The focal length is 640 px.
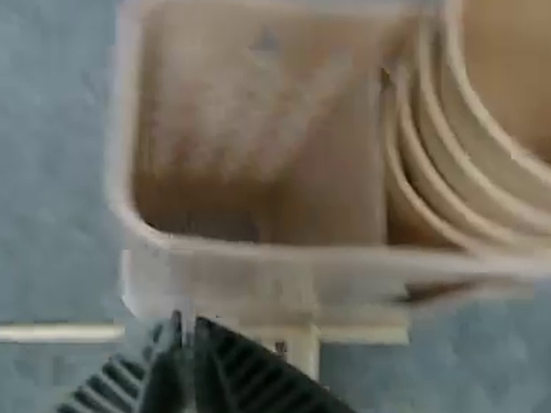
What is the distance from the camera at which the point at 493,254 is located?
0.165m

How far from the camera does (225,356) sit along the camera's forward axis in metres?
0.117

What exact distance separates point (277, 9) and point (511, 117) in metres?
0.086

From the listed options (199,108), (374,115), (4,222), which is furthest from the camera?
(4,222)

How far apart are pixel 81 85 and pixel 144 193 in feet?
0.228

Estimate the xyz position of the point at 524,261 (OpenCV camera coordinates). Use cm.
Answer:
(6.2, 1.4, 16.4)

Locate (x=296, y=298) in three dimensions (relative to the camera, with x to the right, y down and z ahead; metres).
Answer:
(0.007, 0.033, 0.228)

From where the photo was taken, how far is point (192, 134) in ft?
0.816

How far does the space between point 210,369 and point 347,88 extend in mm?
124

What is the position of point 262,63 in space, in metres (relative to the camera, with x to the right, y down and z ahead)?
(-0.004, -0.045, 0.203)

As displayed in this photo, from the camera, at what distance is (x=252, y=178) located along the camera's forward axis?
298mm

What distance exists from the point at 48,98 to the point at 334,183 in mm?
167

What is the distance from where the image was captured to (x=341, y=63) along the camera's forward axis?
202 millimetres

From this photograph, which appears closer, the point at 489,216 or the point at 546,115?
the point at 489,216

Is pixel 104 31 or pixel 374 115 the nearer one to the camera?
pixel 374 115

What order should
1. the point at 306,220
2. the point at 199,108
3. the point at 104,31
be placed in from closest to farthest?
the point at 199,108 → the point at 306,220 → the point at 104,31

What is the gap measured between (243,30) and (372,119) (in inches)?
1.81

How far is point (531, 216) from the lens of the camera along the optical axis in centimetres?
15.6

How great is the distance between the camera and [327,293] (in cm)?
21.4

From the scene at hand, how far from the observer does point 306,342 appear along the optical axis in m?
0.295

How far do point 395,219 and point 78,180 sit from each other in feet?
0.578

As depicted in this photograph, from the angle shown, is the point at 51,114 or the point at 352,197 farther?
the point at 51,114

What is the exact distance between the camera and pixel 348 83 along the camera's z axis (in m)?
0.212
